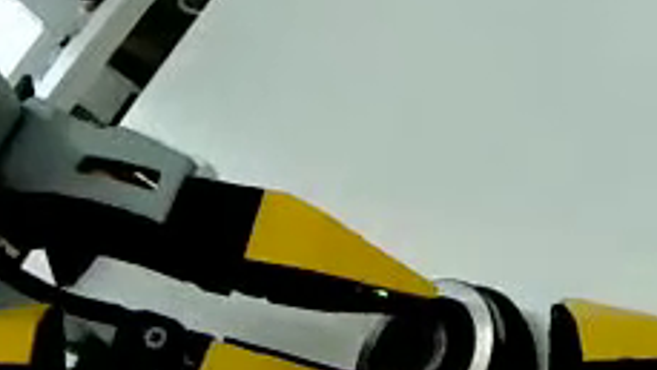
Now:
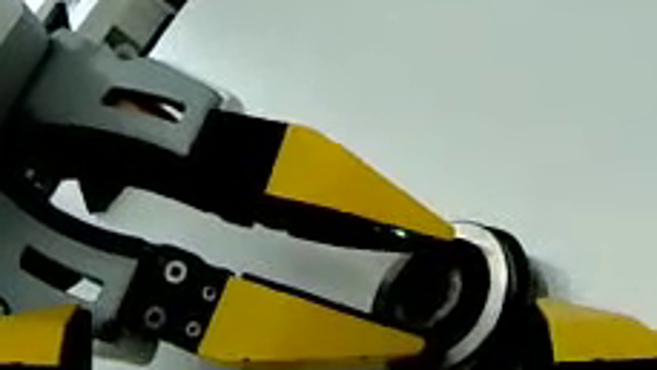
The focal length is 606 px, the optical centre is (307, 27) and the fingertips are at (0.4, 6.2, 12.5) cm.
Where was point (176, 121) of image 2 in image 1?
[151, 189]
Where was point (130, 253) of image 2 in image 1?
[108, 320]
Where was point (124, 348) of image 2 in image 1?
out of view
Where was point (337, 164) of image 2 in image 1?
[316, 228]
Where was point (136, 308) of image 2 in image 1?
out of view
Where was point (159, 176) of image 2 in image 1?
[134, 244]
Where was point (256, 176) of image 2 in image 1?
[235, 241]
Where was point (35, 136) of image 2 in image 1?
[8, 203]
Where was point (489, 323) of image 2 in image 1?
out of view
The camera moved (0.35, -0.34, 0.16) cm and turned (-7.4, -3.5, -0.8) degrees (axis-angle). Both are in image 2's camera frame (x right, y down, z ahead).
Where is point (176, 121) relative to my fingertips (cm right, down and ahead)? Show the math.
Match in image 1: (151, 189)
Lens distortion: too large to triangulate
Depth by eye ≈ 15.9 cm
Right of the camera = (x - centre x) · depth / focal length = (176 - 307) · 15.9 / 606 = -3.4 cm
Down from the camera = (y - centre y) · depth / focal length = (121 - 27) · 15.9 / 606 = 2.5 cm
Offset = (right, down, depth) - fingertips = (-3.4, 2.5, 15.9) - (0.4, 6.2, 12.5) = (-3.8, -3.7, 3.4) cm
Between the fingers? no
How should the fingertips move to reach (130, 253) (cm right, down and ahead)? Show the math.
Match in image 1: (108, 320)
Lens distortion: too large to triangulate
Depth by eye ≈ 13.8 cm
Right of the camera ≈ -4.4 cm
Down from the camera ≈ 5.6 cm
Offset = (right, down, depth) - fingertips = (-4.4, 5.6, 13.8) - (0.4, 6.2, 12.5) = (-4.8, -0.6, 1.3) cm
Between the fingers? maybe
